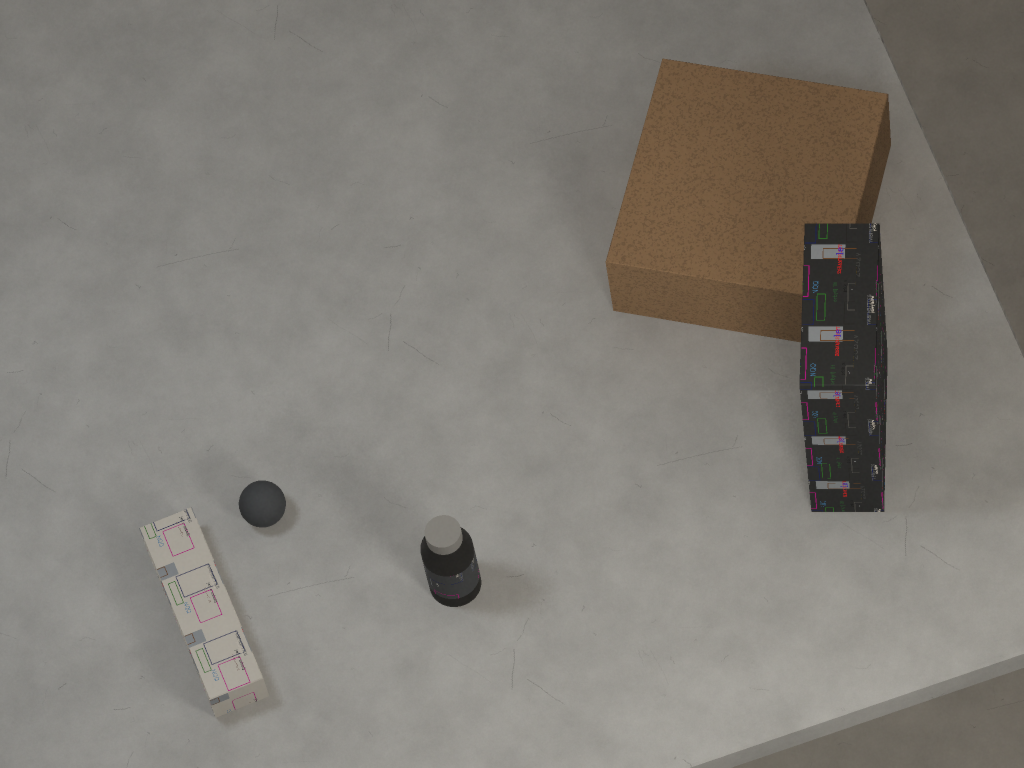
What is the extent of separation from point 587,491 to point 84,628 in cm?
43.8

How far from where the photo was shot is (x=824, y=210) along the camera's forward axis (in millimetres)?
3980

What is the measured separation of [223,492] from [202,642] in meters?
0.163

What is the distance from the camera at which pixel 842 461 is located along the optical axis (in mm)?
3853

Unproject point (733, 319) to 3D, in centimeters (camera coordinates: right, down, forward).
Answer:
(18.9, -5.5, 400.8)

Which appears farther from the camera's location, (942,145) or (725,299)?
(942,145)

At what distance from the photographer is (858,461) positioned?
12.635 feet

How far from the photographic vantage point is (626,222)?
157.21 inches

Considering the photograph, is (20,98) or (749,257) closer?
(749,257)

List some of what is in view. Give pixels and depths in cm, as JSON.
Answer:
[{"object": "box", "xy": [204, 612], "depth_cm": 390.4}]

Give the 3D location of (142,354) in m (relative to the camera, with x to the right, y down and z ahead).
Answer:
(-0.320, -0.026, 4.074)

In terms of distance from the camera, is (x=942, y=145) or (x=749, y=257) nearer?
(x=749, y=257)

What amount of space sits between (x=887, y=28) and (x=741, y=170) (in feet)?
4.081

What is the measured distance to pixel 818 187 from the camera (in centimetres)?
399.1

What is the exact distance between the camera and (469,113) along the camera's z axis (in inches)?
163.90

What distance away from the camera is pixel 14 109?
13.824 feet

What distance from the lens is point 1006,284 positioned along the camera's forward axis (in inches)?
198.31

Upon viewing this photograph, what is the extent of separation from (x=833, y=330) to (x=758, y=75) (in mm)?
365
